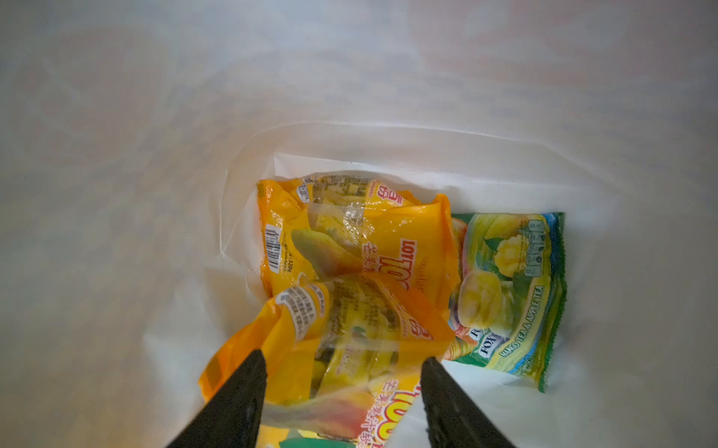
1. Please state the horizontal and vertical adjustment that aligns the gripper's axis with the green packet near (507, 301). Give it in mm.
119 mm to the right, 44 mm down.
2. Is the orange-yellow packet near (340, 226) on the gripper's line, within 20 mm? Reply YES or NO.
YES.
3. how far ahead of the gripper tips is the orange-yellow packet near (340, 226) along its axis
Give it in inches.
Approximately 4.4 in.
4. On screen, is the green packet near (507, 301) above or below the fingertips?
Above.
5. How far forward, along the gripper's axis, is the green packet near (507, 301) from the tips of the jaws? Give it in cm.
Approximately 8.4 cm.
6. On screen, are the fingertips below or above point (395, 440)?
Above.
